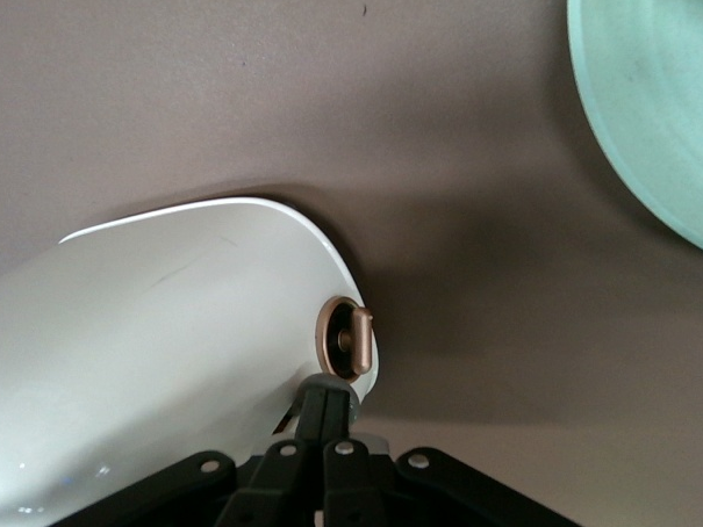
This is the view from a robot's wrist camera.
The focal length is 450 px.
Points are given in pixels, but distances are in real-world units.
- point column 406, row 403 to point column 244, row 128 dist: 181 mm
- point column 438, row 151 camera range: 187 mm
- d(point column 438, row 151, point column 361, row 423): 191 mm
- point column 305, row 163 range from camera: 214 mm
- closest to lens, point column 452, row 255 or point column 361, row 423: point column 452, row 255
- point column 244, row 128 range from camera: 218 mm
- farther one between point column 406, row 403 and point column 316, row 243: point column 406, row 403
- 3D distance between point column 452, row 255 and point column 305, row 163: 82 mm
